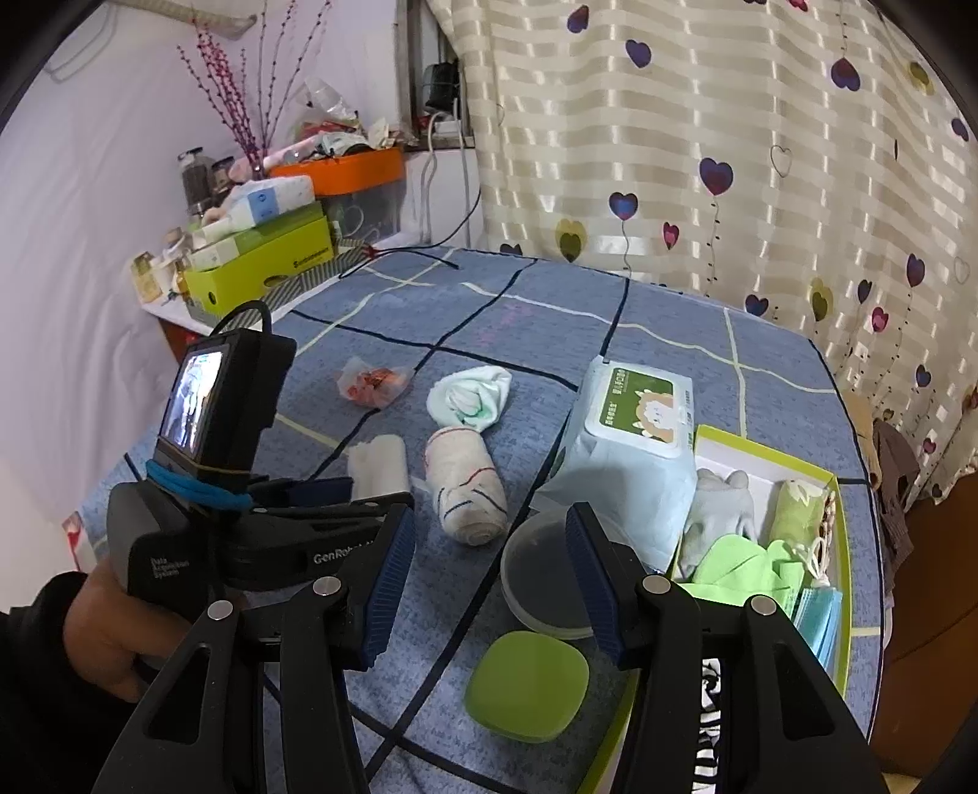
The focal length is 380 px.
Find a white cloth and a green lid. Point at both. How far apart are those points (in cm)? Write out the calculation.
White cloth: at (466, 489), depth ≈ 22.2 cm
Green lid: at (527, 688), depth ≈ 12.7 cm
Difference across the image ≈ 7.6 cm
Depth difference = 22.2 - 12.7 = 9.5 cm
Straight-line distance = sqrt(difference across the image^2 + depth difference^2) = sqrt(7.6^2 + 9.5^2) = 12.2 cm
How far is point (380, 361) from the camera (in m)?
0.39
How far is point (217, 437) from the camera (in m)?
0.11
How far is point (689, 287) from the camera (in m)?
0.59
